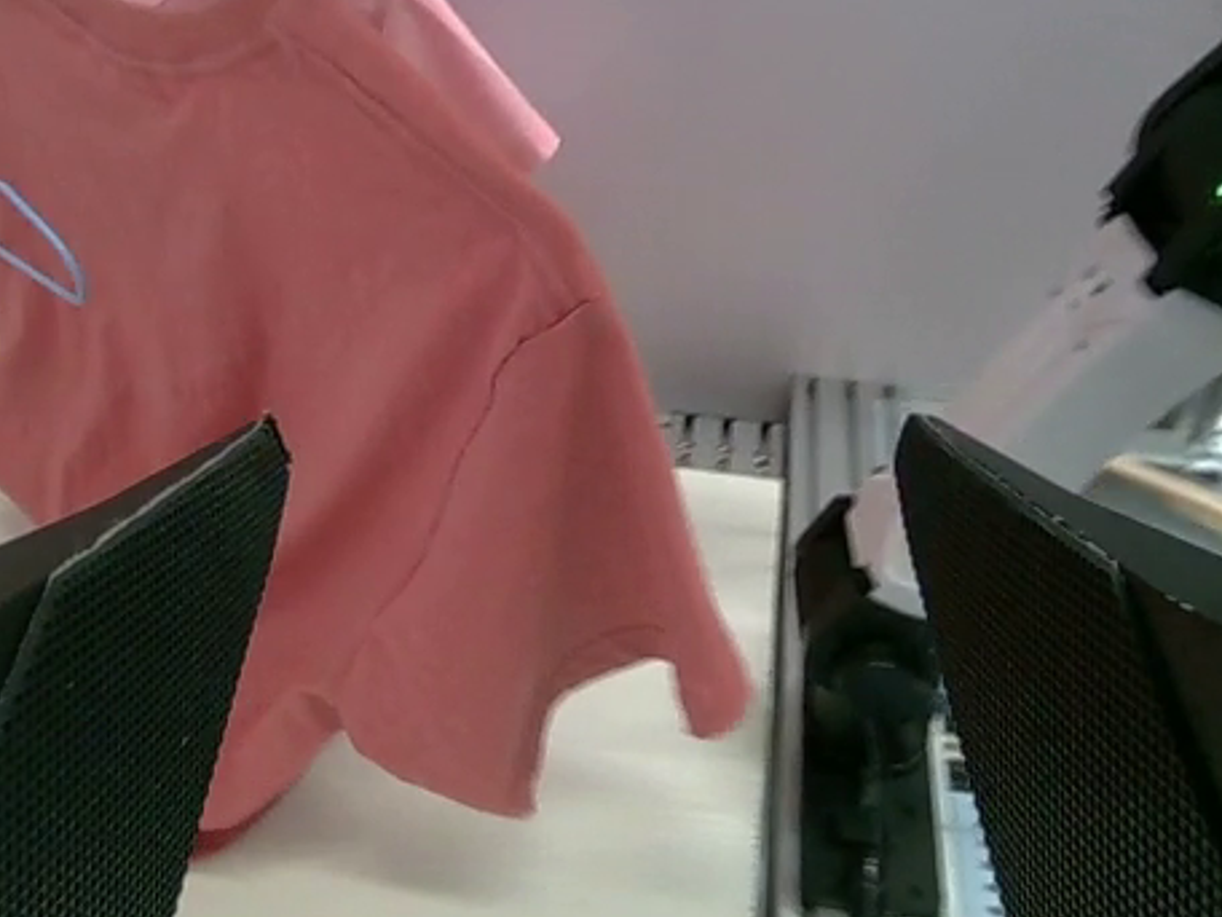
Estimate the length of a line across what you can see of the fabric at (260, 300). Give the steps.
True size ≈ 36.7 cm
Opposite edges: (139, 5), (466, 801)
Size in pixels = √((466 - 139)² + (801 - 5)²) = 861 px
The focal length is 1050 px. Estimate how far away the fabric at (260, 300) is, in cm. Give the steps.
Distance from the camera = focal length × true size / size in pixels = 1050 × 36.7 / 861 = 44.8 cm
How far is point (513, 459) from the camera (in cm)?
39.2
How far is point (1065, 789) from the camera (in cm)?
10.0
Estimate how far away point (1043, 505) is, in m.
0.11
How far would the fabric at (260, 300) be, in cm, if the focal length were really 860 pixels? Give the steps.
Distance from the camera = focal length × true size / size in pixels = 860 × 36.7 / 861 = 36.7 cm
